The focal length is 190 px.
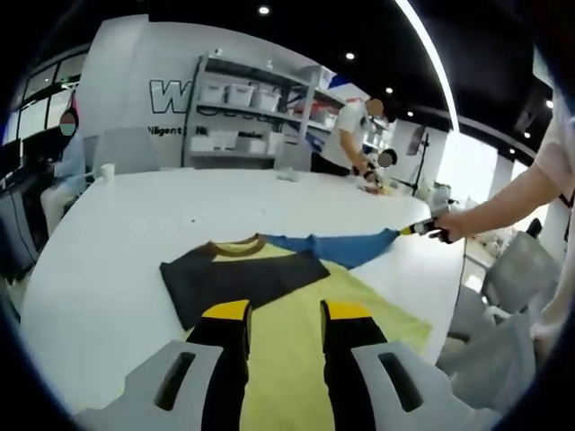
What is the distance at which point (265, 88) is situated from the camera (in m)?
2.49

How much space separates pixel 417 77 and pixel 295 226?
4.50 meters

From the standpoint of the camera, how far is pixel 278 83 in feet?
7.95

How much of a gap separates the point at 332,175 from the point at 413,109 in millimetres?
5041

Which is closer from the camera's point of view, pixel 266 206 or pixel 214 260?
pixel 214 260

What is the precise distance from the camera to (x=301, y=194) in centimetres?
85.7

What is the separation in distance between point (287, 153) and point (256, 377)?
89.11 inches

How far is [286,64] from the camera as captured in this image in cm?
242.5

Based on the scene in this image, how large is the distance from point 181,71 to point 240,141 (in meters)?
1.37

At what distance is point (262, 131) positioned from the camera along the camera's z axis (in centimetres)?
280.3

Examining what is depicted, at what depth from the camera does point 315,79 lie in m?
2.19

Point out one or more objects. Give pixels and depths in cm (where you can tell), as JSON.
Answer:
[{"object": "person", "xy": [346, 135], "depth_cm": 131.1}, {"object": "brown collar", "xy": [235, 247], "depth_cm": 39.0}, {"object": "cup", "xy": [109, 172]}, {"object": "black sleeve", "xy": [238, 274], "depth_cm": 31.9}, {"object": "white table", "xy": [117, 242]}]

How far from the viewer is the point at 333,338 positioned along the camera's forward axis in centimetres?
6.8

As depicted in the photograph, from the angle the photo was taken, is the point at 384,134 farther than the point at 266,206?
Yes

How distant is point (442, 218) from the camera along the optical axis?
1.313 ft

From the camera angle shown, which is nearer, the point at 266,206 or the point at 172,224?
the point at 172,224

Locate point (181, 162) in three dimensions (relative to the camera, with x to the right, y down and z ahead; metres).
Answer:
(-1.474, -0.717, 2.209)

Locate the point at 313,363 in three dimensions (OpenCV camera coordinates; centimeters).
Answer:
(2.9, 19.4, 19.4)
